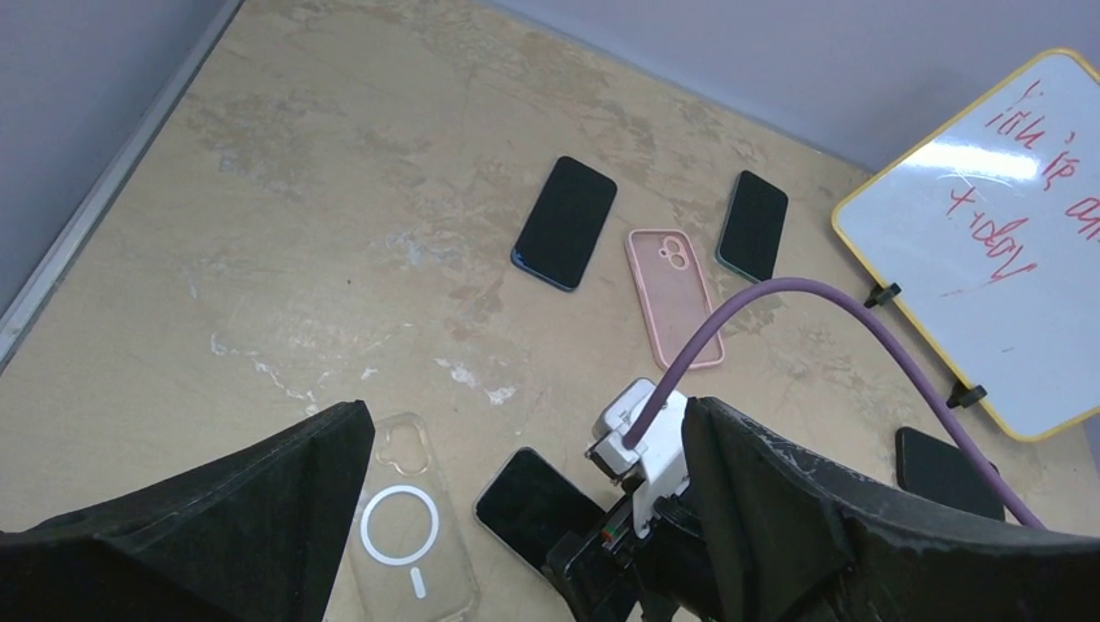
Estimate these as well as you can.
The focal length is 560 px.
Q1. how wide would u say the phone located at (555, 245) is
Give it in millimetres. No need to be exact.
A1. That'd be about 70 mm.

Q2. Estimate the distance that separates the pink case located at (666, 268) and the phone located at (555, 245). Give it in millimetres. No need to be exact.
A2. Somewhere around 123 mm.

